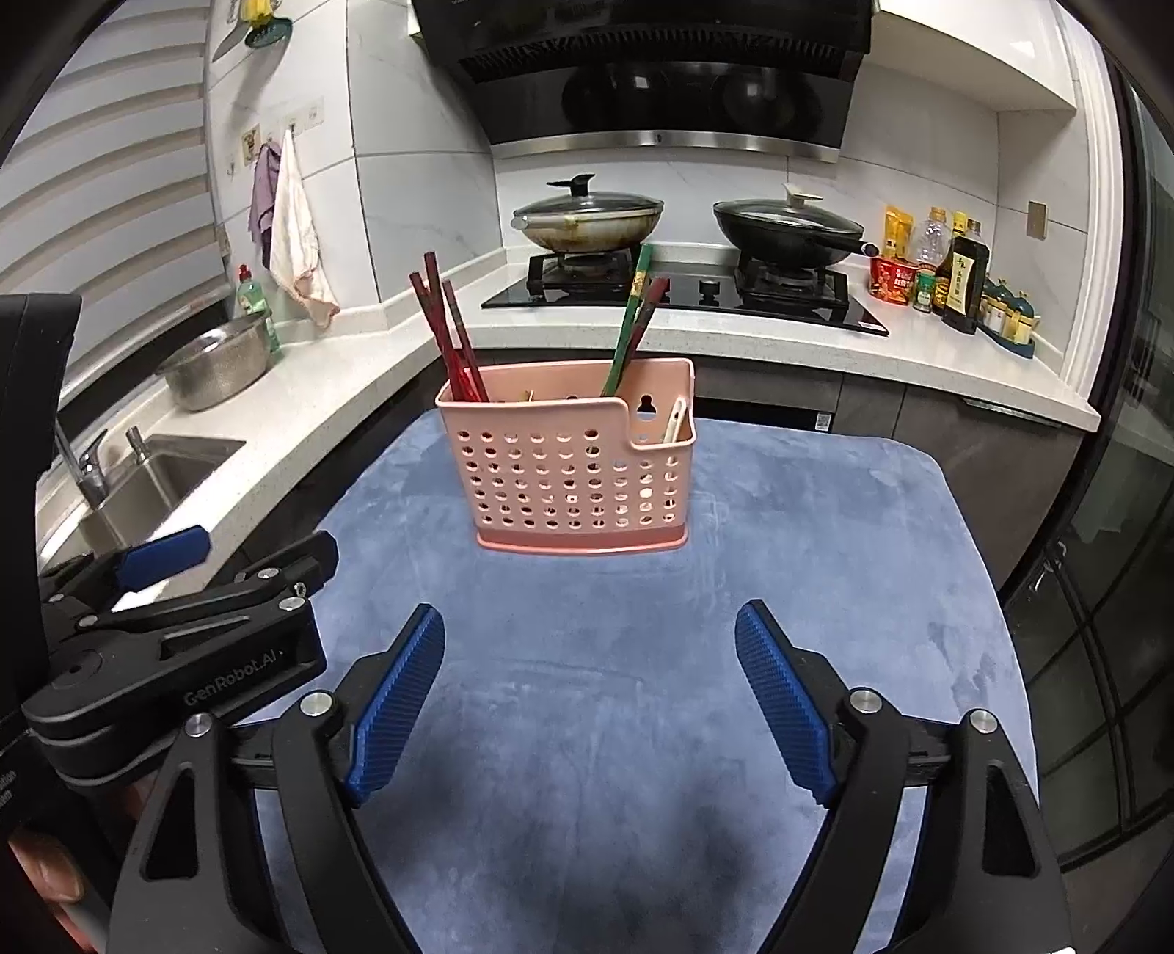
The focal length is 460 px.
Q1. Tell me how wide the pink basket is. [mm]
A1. Probably around 177 mm.

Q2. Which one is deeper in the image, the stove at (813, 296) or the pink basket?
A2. The stove is the farther one.

